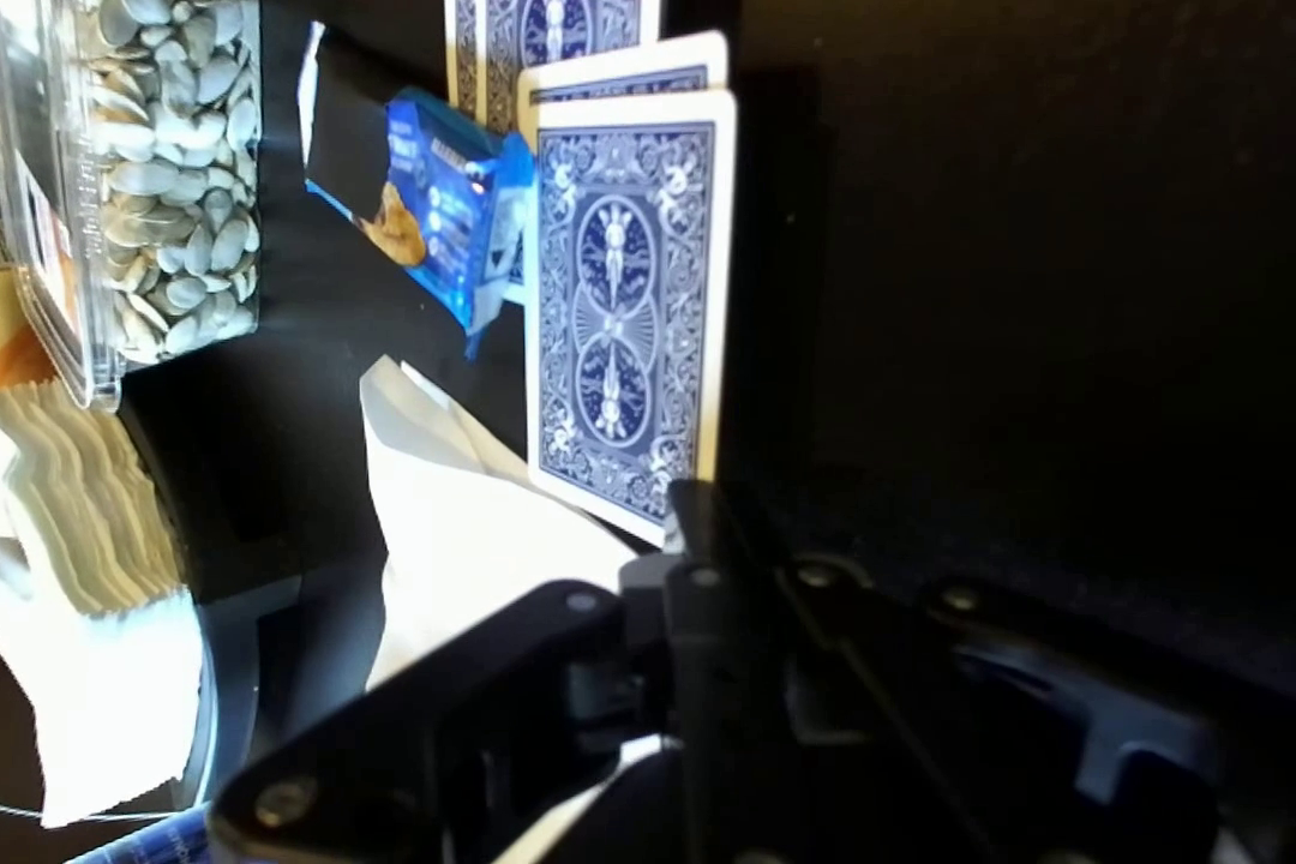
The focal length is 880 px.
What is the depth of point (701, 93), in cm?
16.0
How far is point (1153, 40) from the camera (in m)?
0.118
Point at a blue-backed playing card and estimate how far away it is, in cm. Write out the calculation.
Location: (635, 154)
Endpoints: (611, 522), (635, 96)
Span in the image = sqrt((635 - 611)^2 + (522 - 96)^2) = 427 px
Actual span ≈ 9.2 cm
Depth = focal length * actual span / span in the image = 880 * 9.2 / 427 = 19.0 cm
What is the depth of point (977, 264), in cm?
14.2
